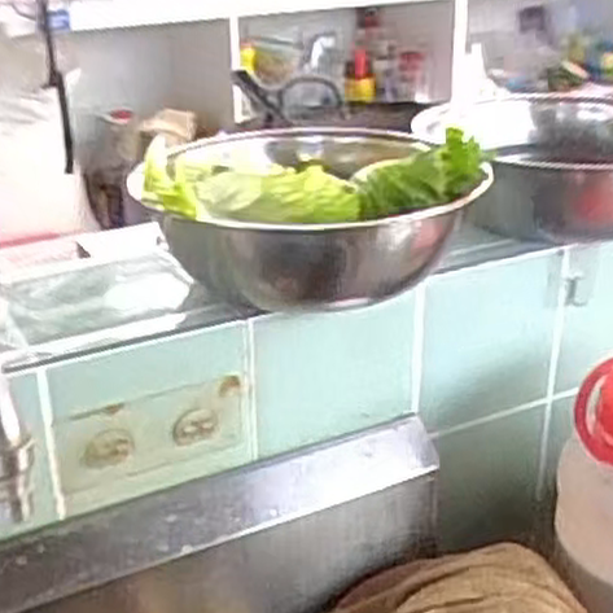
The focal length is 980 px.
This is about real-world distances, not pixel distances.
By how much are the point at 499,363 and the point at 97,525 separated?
361 mm

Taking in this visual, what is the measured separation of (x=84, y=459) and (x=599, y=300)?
0.462 meters

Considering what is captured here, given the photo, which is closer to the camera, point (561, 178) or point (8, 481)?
point (8, 481)

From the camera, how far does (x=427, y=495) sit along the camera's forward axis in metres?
0.797

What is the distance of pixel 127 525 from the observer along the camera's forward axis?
0.691m

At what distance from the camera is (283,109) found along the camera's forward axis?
4.356ft

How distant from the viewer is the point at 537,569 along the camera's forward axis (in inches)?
28.98

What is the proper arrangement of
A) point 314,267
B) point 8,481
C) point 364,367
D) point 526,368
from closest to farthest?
point 8,481
point 314,267
point 364,367
point 526,368

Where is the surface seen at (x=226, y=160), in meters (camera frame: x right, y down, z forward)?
(-0.065, -0.119, 0.807)

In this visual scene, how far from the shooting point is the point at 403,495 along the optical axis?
0.786 meters

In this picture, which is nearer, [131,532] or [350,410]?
[131,532]

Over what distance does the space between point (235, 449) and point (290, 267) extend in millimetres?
156

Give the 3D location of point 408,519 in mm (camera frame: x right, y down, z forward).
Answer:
(84, 174, 798)

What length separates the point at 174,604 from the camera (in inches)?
28.15

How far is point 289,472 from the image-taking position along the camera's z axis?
2.469 ft

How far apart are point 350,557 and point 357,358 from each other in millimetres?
166

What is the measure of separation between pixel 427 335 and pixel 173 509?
9.41 inches

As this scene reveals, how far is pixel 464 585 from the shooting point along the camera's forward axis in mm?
731

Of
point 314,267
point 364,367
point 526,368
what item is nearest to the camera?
point 314,267

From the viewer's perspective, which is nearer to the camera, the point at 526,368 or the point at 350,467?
the point at 350,467

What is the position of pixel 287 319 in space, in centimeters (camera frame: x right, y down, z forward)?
(-1.4, 0.9, 69.8)

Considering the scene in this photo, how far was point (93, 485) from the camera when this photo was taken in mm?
685

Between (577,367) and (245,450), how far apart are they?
32.9 centimetres
